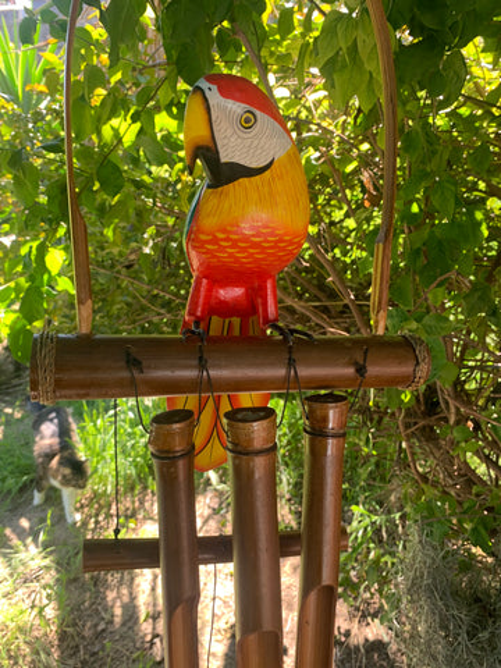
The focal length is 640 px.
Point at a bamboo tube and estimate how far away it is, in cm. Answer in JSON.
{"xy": [223, 366], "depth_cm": 40.4}
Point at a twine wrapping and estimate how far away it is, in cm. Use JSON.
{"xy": [46, 366], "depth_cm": 38.5}
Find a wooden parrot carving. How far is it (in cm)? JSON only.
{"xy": [237, 227], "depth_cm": 41.2}
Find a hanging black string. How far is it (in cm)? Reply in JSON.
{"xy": [116, 462], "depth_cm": 40.1}
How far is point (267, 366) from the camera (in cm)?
41.0
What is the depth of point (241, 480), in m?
0.383
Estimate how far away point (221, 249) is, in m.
0.423
